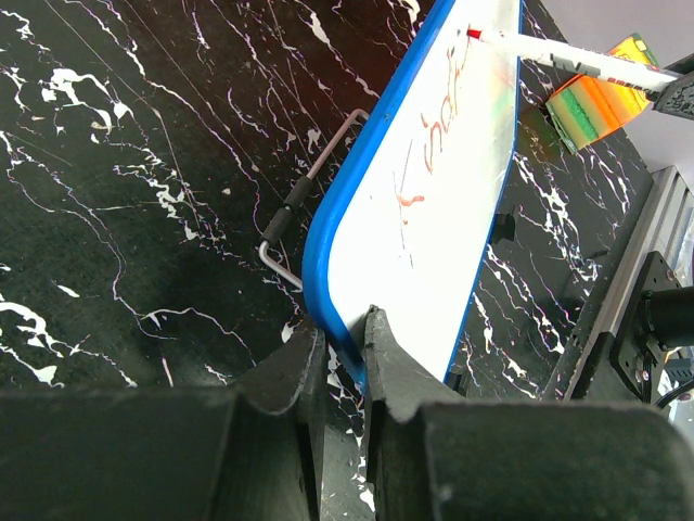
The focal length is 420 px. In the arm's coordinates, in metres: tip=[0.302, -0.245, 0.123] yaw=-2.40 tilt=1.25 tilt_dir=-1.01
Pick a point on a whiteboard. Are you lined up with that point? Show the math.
Whiteboard: pixel (401, 227)
Where the gripper would land if lowered straight down: (343, 319)
Offset right in the picture: about 0.015 m
Offset up in the picture: about 0.033 m
Picture right, in the arm's axes = (cos(yaw), sin(yaw)) = (cos(-2.40), sin(-2.40)) = (-0.737, -0.675)
Picture up, in the arm's axes = (-sin(yaw), cos(yaw)) = (0.675, -0.737)
Move = offset right * picture right + offset up * picture up = 0.015 * (-0.737, -0.675) + 0.033 * (0.675, -0.737) = (0.011, -0.034) m
Target = tip + move = (0.302, -0.245) + (0.011, -0.034) = (0.313, -0.279) m
Length of the move = sqrt(0.011^2 + (-0.034)^2) = 0.036 m
Lined up (within 0.02 m)? 0.036 >= 0.02, so no
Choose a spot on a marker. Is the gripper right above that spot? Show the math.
Marker: pixel (632, 75)
Where the gripper would land if lowered straight down: (343, 319)
Offset right in the picture: about 0.110 m
Offset up in the picture: about 0.111 m
Picture right, in the arm's axes = (cos(yaw), sin(yaw)) = (cos(-2.40), sin(-2.40)) = (-0.737, -0.675)
Picture up, in the arm's axes = (-sin(yaw), cos(yaw)) = (0.675, -0.737)
Move = offset right * picture right + offset up * picture up = 0.110 * (-0.737, -0.675) + 0.111 * (0.675, -0.737) = (-0.006, -0.156) m
Target = tip + move = (0.302, -0.245) + (-0.006, -0.156) = (0.296, -0.401) m
Length of the move = sqrt((-0.006)^2 + (-0.156)^2) = 0.156 m
Lined up (within 0.02 m)? 0.156 >= 0.02, so no
